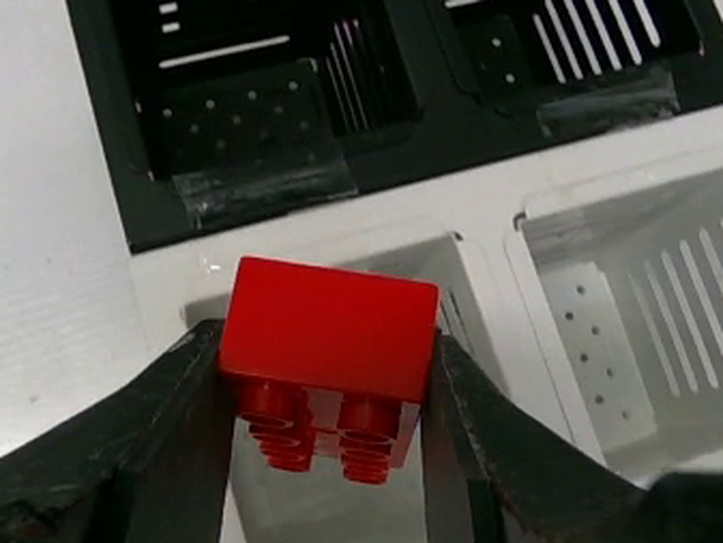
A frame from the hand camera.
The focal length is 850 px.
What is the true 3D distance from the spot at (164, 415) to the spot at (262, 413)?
1.2 cm

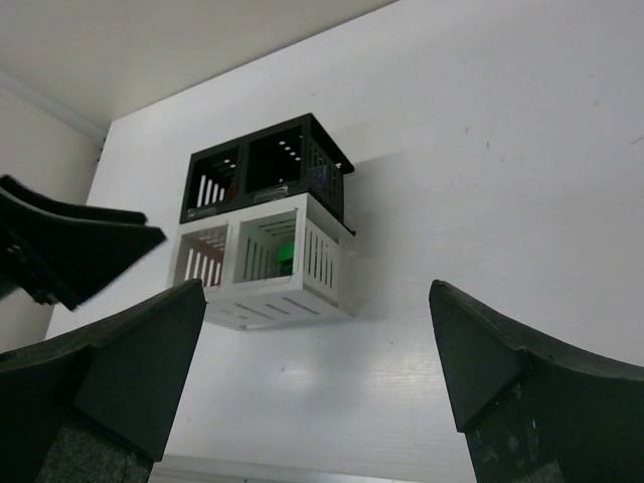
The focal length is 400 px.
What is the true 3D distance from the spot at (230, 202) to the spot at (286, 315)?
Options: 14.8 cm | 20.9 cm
14.8 cm

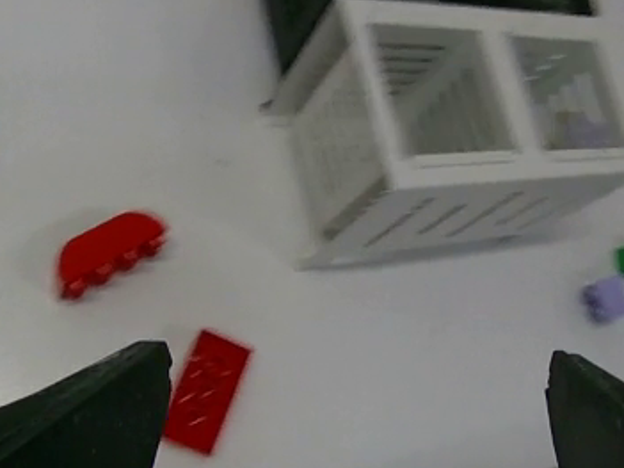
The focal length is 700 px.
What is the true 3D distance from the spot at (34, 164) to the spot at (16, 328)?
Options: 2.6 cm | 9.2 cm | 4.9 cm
9.2 cm

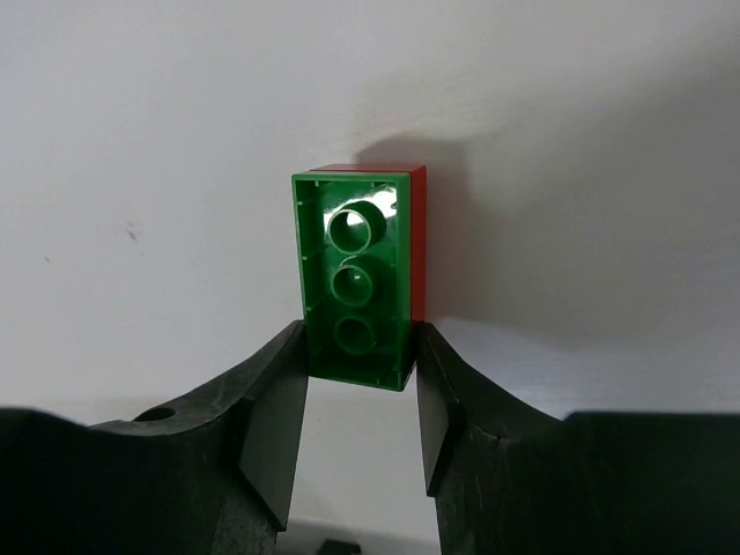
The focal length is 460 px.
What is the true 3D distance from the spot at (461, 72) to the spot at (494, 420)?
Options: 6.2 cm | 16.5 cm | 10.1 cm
10.1 cm

